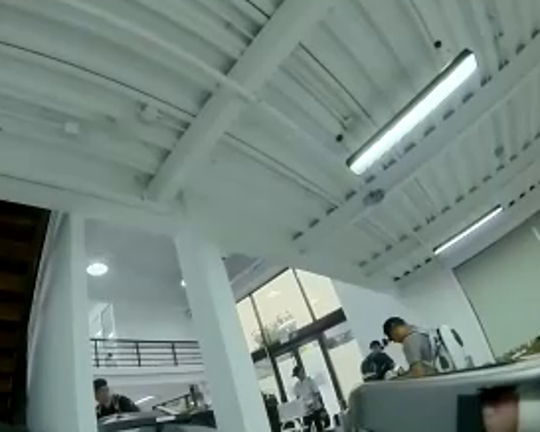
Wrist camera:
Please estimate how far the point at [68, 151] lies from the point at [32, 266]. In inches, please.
34.6 inches
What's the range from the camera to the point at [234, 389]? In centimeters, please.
150.6 centimeters
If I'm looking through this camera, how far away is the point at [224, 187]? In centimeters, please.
244.3 centimeters
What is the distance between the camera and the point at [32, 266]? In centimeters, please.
162.8 centimeters
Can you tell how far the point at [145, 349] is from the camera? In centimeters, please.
616.4 centimeters
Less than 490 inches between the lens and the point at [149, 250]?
yep
